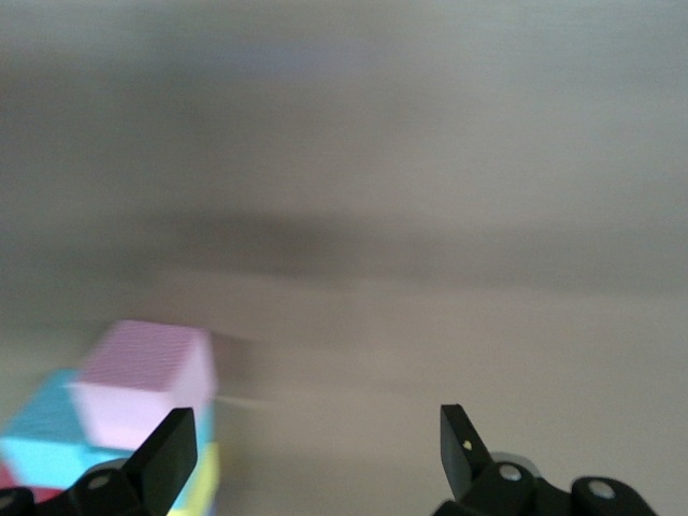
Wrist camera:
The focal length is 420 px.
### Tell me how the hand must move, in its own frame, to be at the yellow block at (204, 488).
left by 0.115 m, down by 0.169 m, forward by 0.189 m

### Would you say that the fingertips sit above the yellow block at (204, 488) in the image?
yes

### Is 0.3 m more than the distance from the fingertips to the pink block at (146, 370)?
yes

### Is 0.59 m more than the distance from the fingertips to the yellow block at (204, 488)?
yes

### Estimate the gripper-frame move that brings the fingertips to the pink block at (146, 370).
left by 0.115 m, down by 0.022 m, forward by 0.098 m

